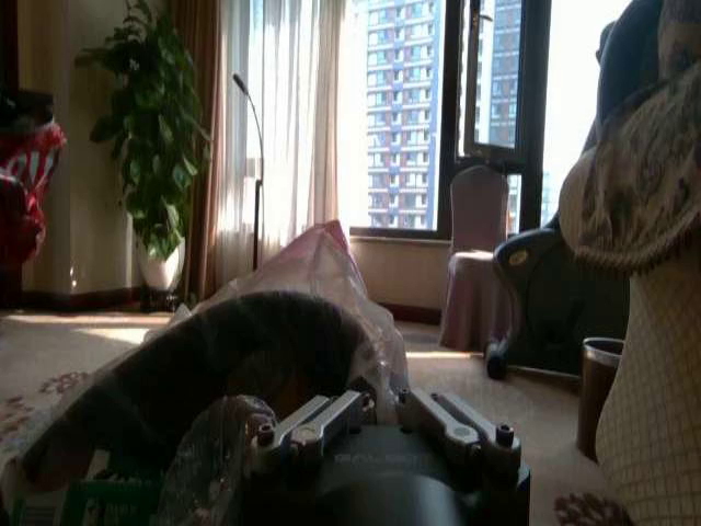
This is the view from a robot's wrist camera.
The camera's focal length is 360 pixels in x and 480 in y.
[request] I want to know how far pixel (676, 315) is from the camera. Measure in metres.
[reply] The camera is 0.62 m from pixel (676, 315).
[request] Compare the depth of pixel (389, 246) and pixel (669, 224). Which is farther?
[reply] It's pixel (389, 246).
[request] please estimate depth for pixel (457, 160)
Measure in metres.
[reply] Roughly 2.76 m from the viewpoint.
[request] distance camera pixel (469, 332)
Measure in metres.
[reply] 2.08 m or so.
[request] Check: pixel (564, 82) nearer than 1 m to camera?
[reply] No.
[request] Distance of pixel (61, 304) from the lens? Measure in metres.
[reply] 2.53 m from the camera.
